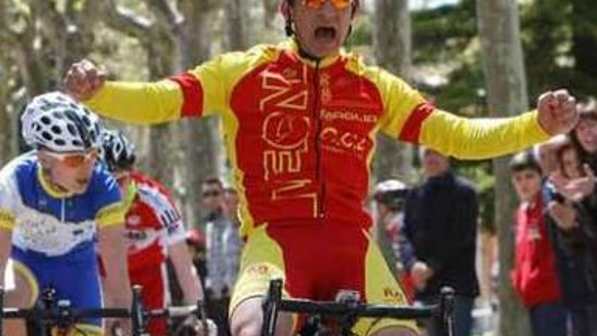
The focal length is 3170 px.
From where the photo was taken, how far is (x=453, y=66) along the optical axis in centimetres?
3511

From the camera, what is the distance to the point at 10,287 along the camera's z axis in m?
12.9

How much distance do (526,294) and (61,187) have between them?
860 centimetres

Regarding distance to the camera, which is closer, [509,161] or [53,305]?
[53,305]

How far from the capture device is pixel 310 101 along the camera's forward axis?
10.0m

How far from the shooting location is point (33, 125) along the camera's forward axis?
12068 millimetres

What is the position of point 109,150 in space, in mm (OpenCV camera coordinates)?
(-884, -84, 14823)

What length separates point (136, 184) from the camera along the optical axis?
616 inches

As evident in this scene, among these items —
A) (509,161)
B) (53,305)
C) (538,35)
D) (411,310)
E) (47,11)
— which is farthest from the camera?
(47,11)

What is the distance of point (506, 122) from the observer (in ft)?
33.2

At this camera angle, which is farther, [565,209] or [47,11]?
[47,11]

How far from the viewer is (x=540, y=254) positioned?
824 inches

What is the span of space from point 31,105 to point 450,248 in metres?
11.0

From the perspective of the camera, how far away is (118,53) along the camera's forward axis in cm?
6424

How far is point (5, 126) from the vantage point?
51.4m

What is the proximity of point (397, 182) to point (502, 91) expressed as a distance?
1102 mm

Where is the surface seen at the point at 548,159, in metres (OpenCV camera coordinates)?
(1.53, -0.05, 19.51)

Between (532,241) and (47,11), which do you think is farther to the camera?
(47,11)

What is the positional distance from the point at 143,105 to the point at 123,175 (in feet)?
17.0

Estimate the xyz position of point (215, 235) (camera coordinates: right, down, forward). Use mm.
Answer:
(-715, 581, 27239)

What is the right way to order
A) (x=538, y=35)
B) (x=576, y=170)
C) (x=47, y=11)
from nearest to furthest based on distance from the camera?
(x=576, y=170), (x=538, y=35), (x=47, y=11)

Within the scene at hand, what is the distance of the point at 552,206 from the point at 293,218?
979 centimetres

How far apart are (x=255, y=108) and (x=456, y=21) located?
24.8 metres
